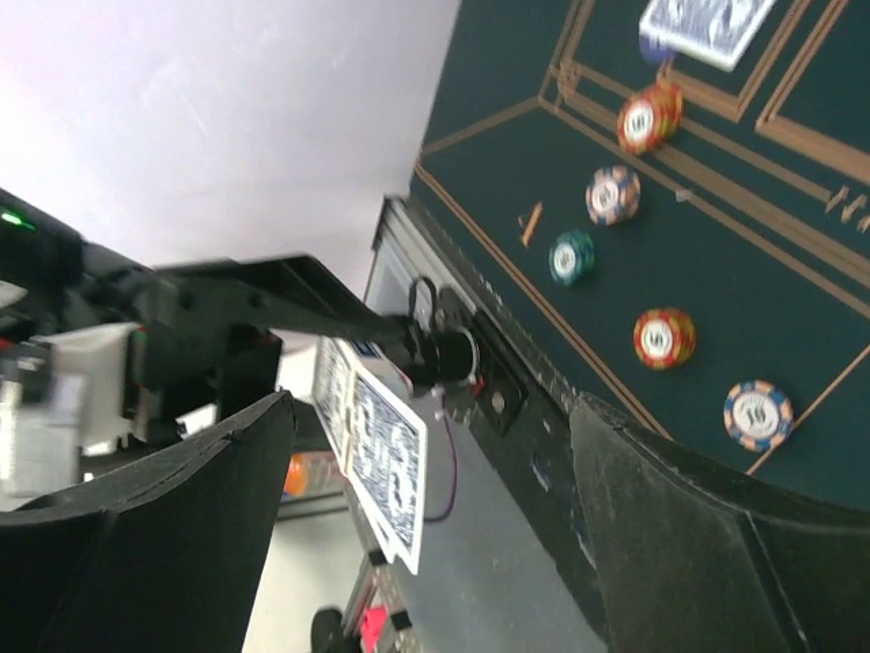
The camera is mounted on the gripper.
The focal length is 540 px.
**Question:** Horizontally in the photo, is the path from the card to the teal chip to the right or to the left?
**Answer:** left

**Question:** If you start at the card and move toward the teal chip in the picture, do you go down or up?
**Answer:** down

